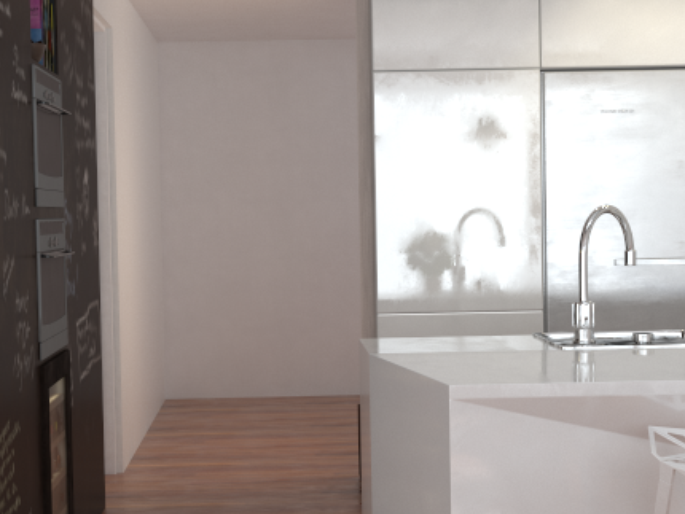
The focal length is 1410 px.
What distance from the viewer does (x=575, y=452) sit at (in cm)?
352

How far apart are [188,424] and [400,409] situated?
516 centimetres

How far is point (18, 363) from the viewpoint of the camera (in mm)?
4205

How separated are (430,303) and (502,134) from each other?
0.69 metres

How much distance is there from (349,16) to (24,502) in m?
5.13

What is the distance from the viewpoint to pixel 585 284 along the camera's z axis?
4011 millimetres

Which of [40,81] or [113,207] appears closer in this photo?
[40,81]

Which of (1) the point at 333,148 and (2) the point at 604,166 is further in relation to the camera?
(1) the point at 333,148

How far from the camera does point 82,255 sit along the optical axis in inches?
223

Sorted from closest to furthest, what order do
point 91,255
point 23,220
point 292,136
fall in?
1. point 23,220
2. point 91,255
3. point 292,136

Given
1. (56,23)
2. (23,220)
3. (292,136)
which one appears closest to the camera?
(23,220)

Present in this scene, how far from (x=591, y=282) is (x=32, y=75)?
2.23 m

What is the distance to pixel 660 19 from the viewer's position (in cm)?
537

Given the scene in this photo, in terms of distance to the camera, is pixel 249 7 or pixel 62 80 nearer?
pixel 62 80

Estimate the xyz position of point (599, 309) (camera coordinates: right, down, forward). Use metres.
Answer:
(0.98, 0.20, 5.40)

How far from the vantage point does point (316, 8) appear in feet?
27.5

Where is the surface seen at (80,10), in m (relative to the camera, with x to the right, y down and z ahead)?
(-1.08, -1.01, 5.77)

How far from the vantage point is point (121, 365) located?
7130 millimetres

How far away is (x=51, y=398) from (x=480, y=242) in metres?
1.71

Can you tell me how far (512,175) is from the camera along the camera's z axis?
5.36m

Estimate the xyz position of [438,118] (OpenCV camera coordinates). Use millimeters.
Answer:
(362, -522, 5341)

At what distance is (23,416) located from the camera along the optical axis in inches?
168

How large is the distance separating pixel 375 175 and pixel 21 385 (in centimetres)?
169
